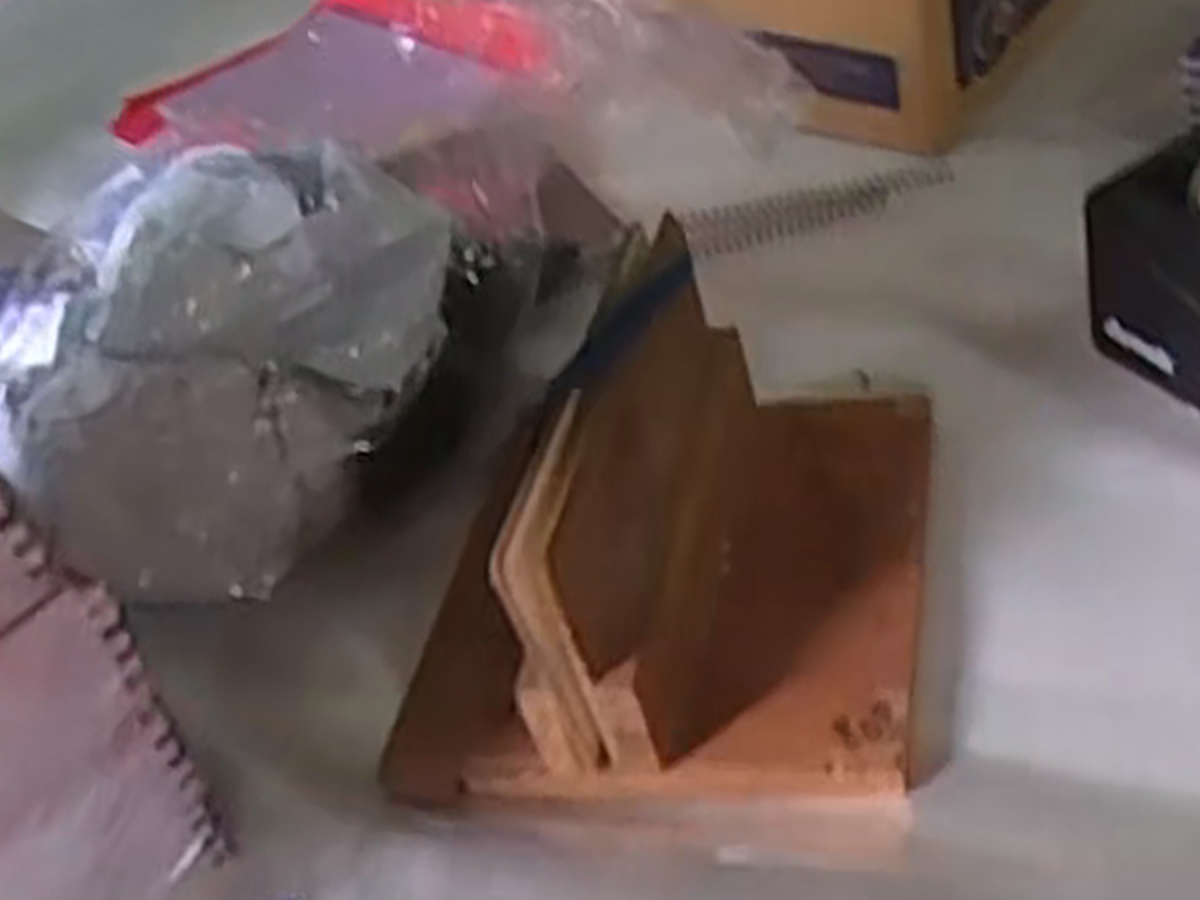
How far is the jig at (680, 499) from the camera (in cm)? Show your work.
Edge pixels: (666, 214), (666, 806)
Real size ~ 23.5 cm
Apparent size = 806 - 214 = 592 px
Focal length ~ 1570 px
Depth = focal length * real size / apparent size = 1570 * 23.5 / 592 = 62.3 cm
